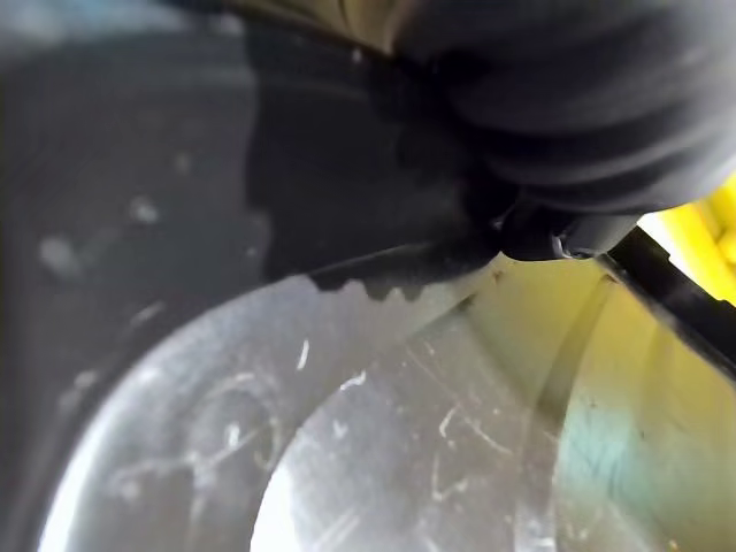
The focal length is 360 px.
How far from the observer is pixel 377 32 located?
0.06 metres

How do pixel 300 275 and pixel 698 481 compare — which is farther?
pixel 698 481

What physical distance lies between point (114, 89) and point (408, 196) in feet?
0.19

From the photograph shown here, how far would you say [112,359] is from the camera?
67 mm

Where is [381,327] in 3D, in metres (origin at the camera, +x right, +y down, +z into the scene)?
(0.001, 0.008, 0.091)

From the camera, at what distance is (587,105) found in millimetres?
53

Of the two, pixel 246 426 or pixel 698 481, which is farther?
pixel 698 481

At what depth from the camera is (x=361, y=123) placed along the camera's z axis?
0.08 meters

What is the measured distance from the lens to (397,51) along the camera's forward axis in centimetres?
6.6

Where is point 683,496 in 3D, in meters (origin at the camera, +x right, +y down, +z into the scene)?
(0.089, 0.058, 0.104)

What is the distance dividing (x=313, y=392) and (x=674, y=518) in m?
0.11

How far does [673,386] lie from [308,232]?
139 mm

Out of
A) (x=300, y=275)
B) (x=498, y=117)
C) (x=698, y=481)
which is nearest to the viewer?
(x=498, y=117)

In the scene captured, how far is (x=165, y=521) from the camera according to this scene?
0.06m

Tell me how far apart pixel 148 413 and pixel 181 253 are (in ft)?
0.10

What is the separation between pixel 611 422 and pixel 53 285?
14.4 centimetres

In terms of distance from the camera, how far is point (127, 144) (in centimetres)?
6.3

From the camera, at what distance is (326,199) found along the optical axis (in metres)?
0.08

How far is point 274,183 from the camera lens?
75mm

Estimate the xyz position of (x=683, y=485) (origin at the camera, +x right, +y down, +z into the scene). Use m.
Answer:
(0.091, 0.056, 0.106)

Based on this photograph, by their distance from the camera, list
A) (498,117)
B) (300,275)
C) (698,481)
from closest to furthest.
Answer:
(498,117), (300,275), (698,481)
